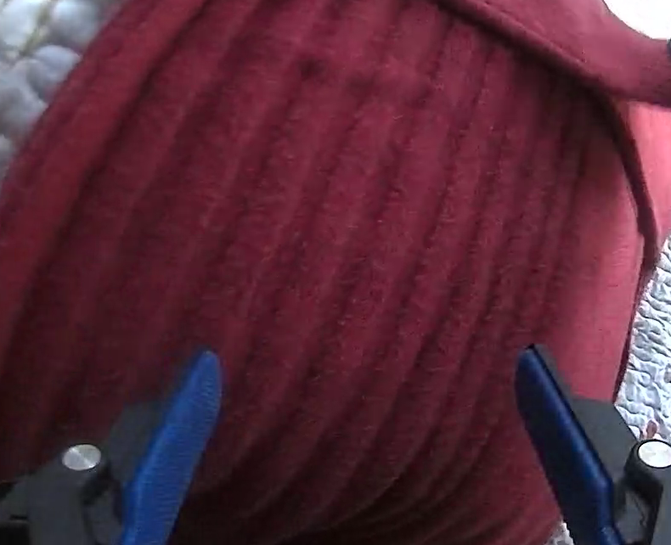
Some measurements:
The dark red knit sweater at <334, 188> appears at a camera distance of 194 mm.
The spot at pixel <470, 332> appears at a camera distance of 232 mm.
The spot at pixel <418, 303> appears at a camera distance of 215 mm.
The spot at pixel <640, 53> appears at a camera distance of 254 mm.
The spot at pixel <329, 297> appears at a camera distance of 196 mm.
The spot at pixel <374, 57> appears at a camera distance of 195 mm.
